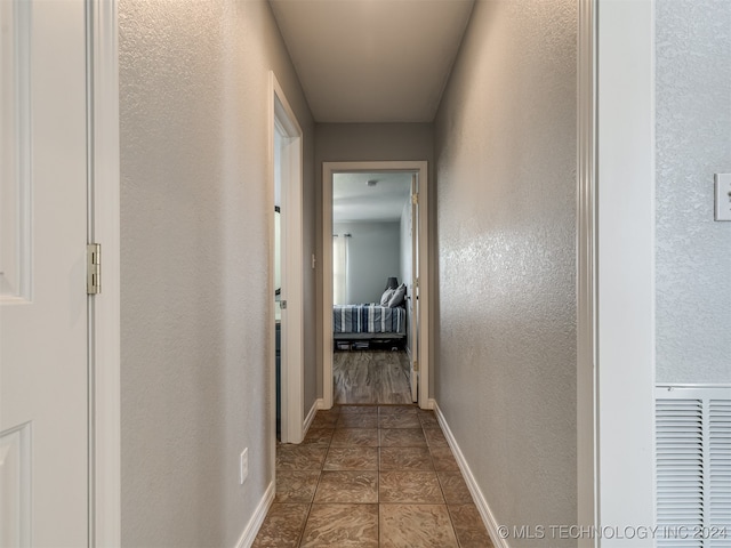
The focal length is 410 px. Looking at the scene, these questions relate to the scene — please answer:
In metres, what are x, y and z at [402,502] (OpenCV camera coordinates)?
(0.18, 1.10, 1.95)

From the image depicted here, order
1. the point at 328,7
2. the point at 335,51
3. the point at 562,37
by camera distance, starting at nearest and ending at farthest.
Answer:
the point at 562,37
the point at 328,7
the point at 335,51

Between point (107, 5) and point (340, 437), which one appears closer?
point (107, 5)

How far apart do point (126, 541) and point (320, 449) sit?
1808 millimetres

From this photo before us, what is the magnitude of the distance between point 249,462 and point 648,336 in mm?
1518

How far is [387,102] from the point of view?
10.1 feet

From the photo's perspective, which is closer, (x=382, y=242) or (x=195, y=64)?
(x=195, y=64)

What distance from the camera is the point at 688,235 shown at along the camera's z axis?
0.91 m

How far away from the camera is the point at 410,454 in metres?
2.49

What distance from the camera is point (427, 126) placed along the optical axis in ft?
11.3

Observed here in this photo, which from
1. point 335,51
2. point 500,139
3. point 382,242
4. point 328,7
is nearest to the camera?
point 500,139

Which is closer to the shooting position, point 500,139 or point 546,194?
point 546,194

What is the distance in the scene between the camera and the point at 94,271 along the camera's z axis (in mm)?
781

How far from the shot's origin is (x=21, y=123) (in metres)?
0.64

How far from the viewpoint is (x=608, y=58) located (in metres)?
0.87

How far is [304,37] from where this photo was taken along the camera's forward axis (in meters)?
2.27

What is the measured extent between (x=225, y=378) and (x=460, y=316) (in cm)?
137

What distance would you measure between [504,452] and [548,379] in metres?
0.56

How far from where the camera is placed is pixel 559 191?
1096 mm

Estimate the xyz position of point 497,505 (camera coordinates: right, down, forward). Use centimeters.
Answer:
(53, 94, 164)

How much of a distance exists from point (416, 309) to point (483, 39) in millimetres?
2214

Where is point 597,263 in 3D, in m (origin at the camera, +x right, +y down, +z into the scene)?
(0.51, -0.02, 0.88)

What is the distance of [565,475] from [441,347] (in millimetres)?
1962
